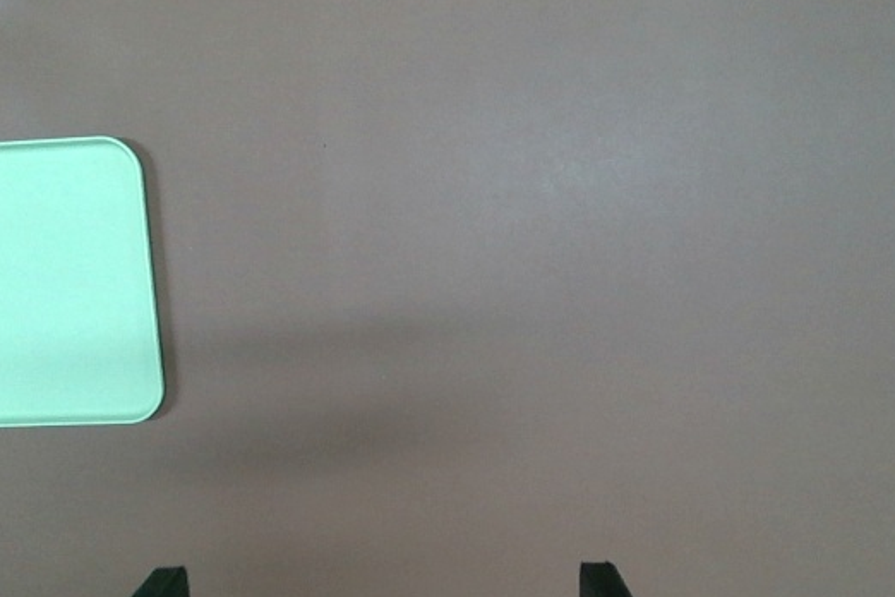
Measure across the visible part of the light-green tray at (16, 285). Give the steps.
Physical size ≈ 26.7 cm
Opposite edges: (12, 143), (20, 424)
Size in pixels = √((20 − 12)² + (424 − 143)²) = 281 px
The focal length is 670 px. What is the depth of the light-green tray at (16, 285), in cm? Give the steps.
Depth = focal length × physical size ÷ size in pixels = 670 × 26.7 ÷ 281 = 63.7 cm
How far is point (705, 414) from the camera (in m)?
0.608
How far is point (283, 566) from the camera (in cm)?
65.3
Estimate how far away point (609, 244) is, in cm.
59.0
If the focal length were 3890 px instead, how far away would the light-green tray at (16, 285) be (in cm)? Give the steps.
Depth = focal length × physical size ÷ size in pixels = 3890 × 26.7 ÷ 281 = 369.6 cm
